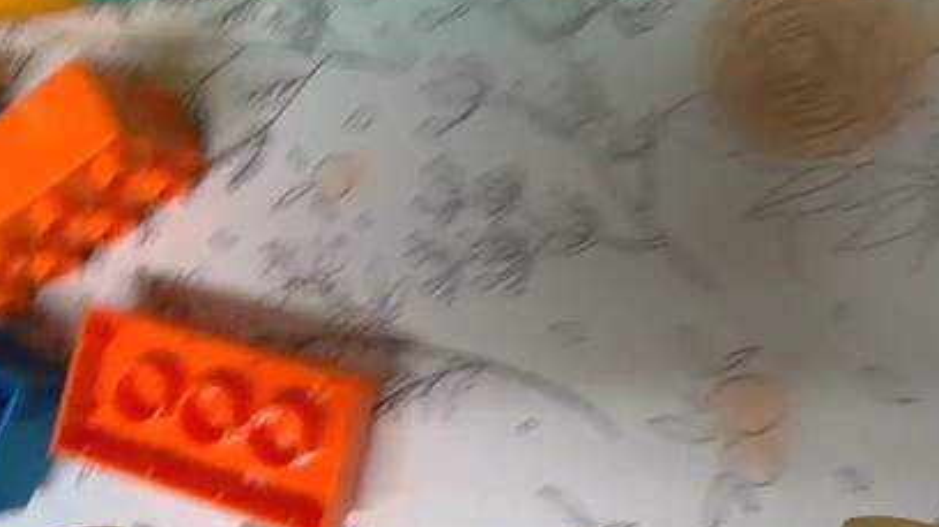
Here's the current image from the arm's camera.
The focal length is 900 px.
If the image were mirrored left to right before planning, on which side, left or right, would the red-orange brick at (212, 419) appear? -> right
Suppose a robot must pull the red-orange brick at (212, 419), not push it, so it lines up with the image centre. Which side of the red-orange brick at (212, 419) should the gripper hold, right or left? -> right
